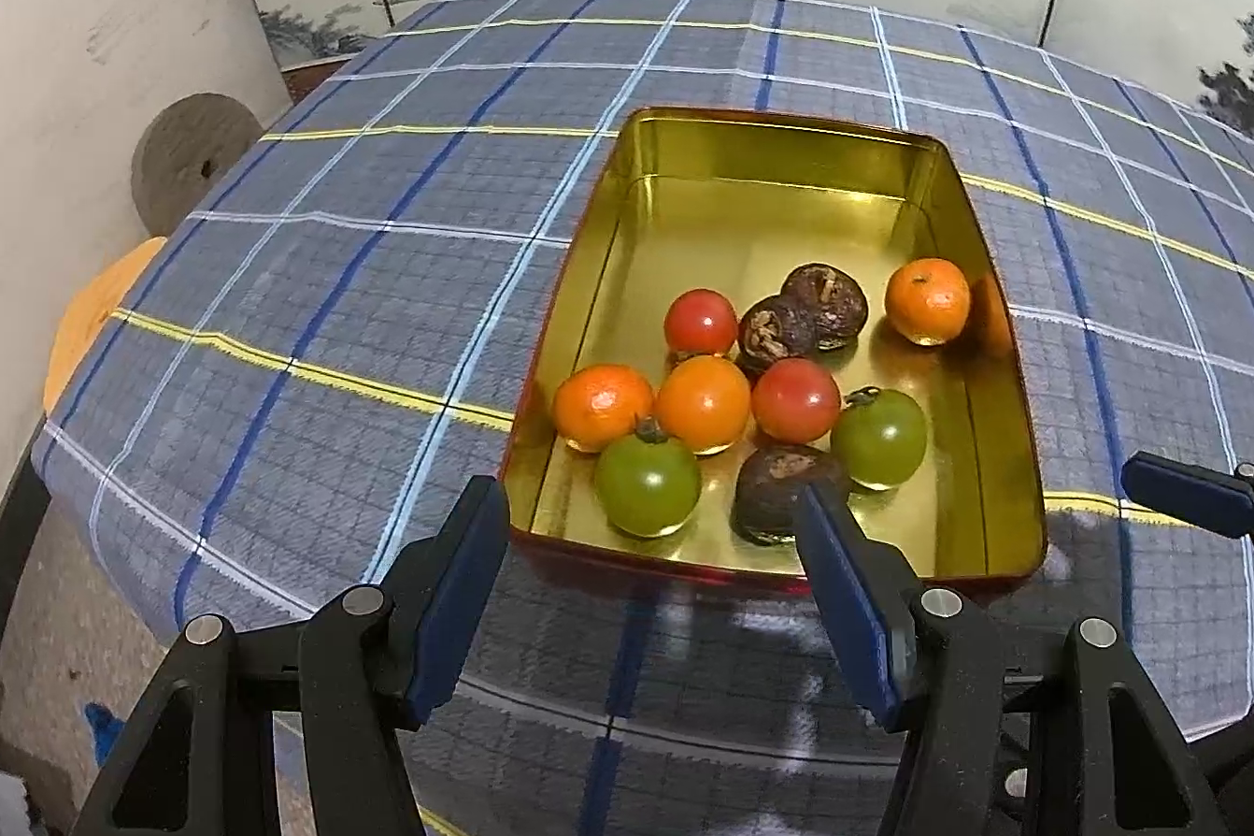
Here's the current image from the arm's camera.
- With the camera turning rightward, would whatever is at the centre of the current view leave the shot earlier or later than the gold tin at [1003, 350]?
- Earlier.
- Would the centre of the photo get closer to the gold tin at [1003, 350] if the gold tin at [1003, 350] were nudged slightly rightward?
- No.
